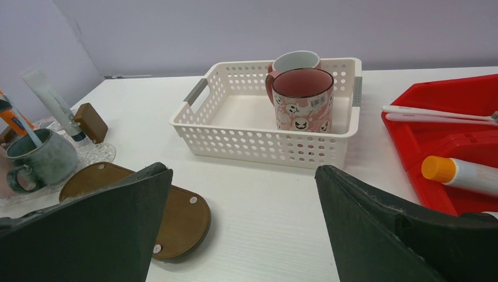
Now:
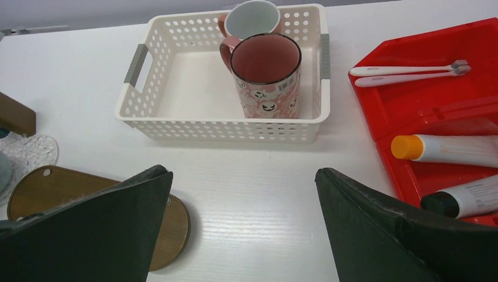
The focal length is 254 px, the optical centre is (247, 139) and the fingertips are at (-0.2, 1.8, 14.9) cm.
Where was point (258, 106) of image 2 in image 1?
[291, 123]
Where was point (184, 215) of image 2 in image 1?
[204, 214]
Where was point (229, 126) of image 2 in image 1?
[263, 140]
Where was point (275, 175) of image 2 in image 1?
[301, 195]
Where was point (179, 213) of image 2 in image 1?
[201, 211]
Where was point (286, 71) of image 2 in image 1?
[318, 90]
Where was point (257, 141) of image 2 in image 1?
[288, 163]
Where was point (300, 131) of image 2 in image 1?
[329, 152]
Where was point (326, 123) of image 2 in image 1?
[357, 154]
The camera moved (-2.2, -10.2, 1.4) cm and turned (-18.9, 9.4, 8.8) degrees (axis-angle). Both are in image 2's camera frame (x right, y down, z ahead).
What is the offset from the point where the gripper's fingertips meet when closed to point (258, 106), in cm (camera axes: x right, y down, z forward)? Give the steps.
In image 1: (291, 123)
Lens distortion: small
Corrected for the turn = (291, 123) rotated by (18.9, -9.4, -8.8) degrees = (241, 31)
Disparity in y = 31 - 106 = -75 px
Pixels from centre = 31 - 139 = -108 px
Depth = (focal length * move down - pixels from centre * move ahead) / disparity = (254 * (-10.2) - (-108) * 1.4) / (-75) = (-2590.8 - (-151.2)) / (-75) = -2439.6 / (-75) = 32.5 cm
Right of the camera = (x - centre x) * depth / focal length = (258 - 247) * 32.5 / 254 = 1.4 cm
Down from the camera = (y - centre y) * depth / focal length = (106 - 139) * 32.5 / 254 = -4.2 cm
Offset = (right, down, depth) - fingertips = (1.4, -4.2, 32.5) - (-0.2, 1.8, 14.9) = (1.6, -6.0, 17.6) cm
Would closing now pinch that exact spot? no
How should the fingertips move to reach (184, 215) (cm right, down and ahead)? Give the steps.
In image 1: (204, 214)
Lens distortion: small
Corrected for the turn = (204, 214) rotated by (18.9, -9.4, -8.8) degrees = (168, 138)
Disparity in y = 138 - 215 = -77 px
Pixels from centre = 138 - 139 = -1 px
Depth = (focal length * move down - pixels from centre * move ahead) / disparity = (254 * (-10.2) - (-1) * 1.4) / (-77) = (-2590.8 - (-1.4)) / (-77) = -2589.4 / (-77) = 33.6 cm
Right of the camera = (x - centre x) * depth / focal length = (184 - 247) * 33.6 / 254 = -8.3 cm
Down from the camera = (y - centre y) * depth / focal length = (215 - 139) * 33.6 / 254 = 10.1 cm
Offset = (right, down, depth) - fingertips = (-8.3, 10.1, 33.6) - (-0.2, 1.8, 14.9) = (-8.1, 8.3, 18.7) cm
Would closing now pinch that exact spot? no
